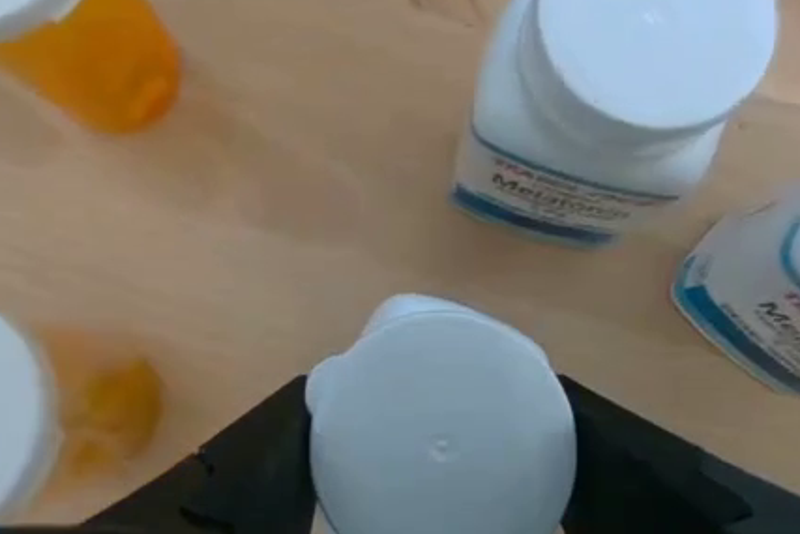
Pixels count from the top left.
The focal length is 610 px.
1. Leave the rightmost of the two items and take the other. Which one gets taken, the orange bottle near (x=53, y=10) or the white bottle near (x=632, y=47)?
the orange bottle
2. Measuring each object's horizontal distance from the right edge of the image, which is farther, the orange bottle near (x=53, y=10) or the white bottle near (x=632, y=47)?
the orange bottle
